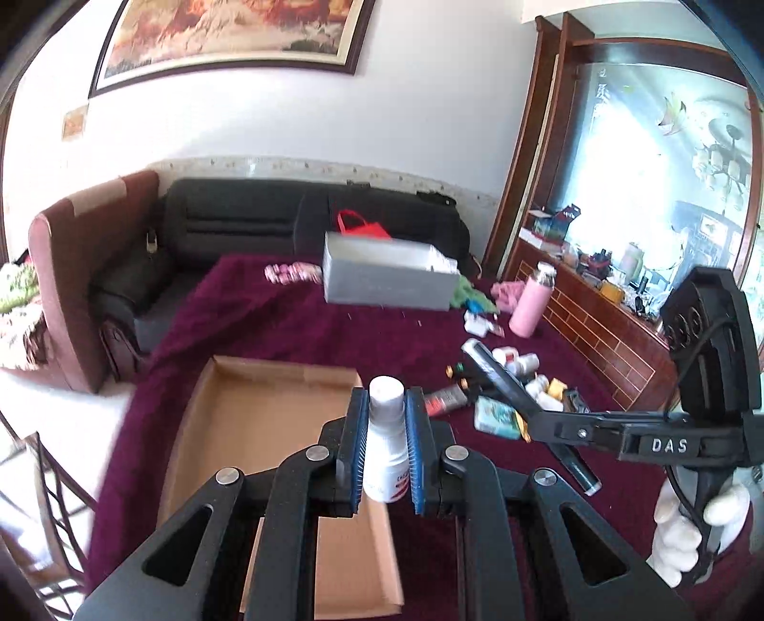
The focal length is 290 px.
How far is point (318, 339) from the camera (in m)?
0.483
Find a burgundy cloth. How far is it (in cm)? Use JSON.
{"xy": [234, 313], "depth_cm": 46.7}
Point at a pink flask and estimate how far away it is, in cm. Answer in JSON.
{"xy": [539, 287], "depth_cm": 58.4}
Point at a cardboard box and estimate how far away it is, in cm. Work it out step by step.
Location: (364, 270)
Endpoints: (323, 266), (458, 279)
Apparent span = √((458 − 323)² + (279 − 266)²) = 136 px
Real span ≈ 29.0 cm
Distance = focal length × real span ÷ apparent span = 290 × 29.0 ÷ 136 = 61.8 cm
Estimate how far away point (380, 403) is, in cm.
10.7
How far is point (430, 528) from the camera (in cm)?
25.0
